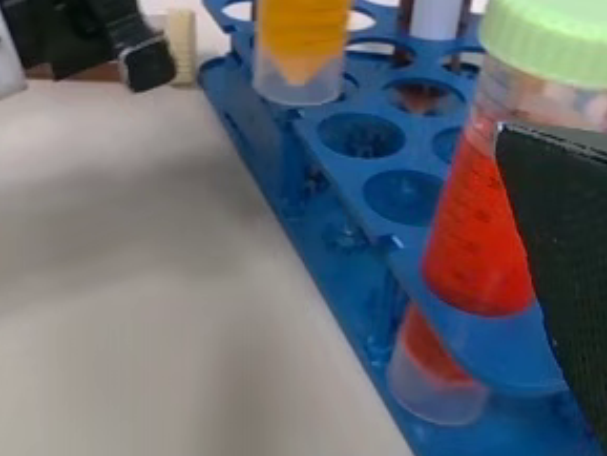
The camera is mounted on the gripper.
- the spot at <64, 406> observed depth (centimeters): 22
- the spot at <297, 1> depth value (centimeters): 26
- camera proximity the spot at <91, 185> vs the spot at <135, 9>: spot at <135, 9>
